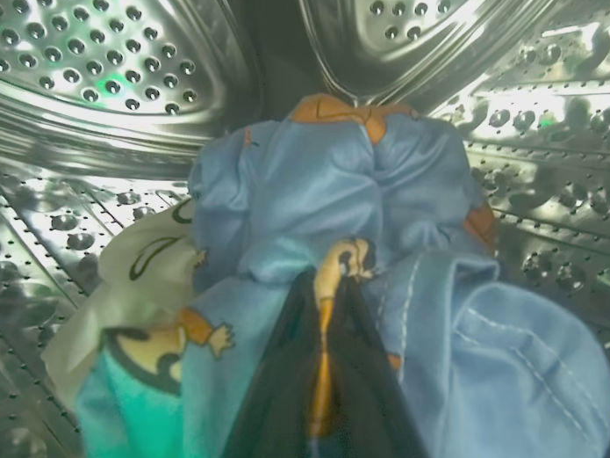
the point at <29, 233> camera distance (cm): 24.2
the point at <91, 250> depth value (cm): 24.8
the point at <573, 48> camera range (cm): 21.9
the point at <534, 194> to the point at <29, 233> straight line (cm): 27.3
